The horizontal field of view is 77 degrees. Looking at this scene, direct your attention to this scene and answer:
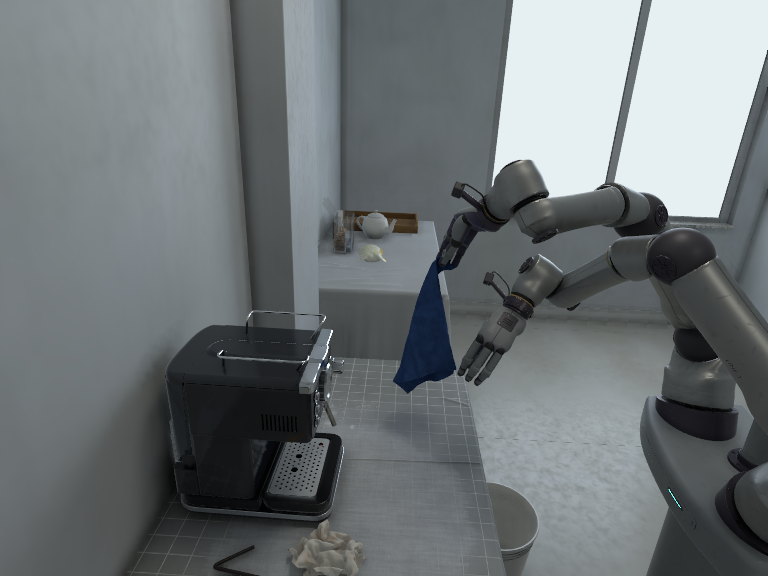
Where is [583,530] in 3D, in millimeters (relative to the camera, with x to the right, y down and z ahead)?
(739, 898, 1801)

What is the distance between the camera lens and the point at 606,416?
245.7cm

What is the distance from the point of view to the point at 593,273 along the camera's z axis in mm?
911

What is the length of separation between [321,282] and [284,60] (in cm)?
97.6

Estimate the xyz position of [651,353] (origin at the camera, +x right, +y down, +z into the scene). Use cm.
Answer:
(170.0, 41.6, 309.0)

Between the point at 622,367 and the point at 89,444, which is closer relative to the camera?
the point at 89,444

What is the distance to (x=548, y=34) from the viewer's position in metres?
2.938

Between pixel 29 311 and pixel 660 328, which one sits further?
pixel 660 328

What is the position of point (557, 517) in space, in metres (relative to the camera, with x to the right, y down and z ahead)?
(0.661, 0.874, 1.853)

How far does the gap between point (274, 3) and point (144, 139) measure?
1.794ft

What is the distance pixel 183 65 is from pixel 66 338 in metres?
0.557

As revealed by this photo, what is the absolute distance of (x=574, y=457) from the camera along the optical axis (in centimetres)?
216.7

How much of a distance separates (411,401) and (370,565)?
1.561 feet

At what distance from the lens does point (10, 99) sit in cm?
51.4

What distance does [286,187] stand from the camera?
4.164 feet

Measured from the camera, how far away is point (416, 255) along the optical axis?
2368 mm

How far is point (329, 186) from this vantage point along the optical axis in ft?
9.075

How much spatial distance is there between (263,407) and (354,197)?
260.7 centimetres

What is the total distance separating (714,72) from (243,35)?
3.068m

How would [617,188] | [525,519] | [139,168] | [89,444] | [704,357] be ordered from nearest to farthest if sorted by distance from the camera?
[89,444], [139,168], [617,188], [704,357], [525,519]

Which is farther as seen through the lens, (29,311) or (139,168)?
(139,168)

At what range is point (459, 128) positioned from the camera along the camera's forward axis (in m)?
3.080

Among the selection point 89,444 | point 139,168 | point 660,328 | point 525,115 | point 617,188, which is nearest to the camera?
point 89,444
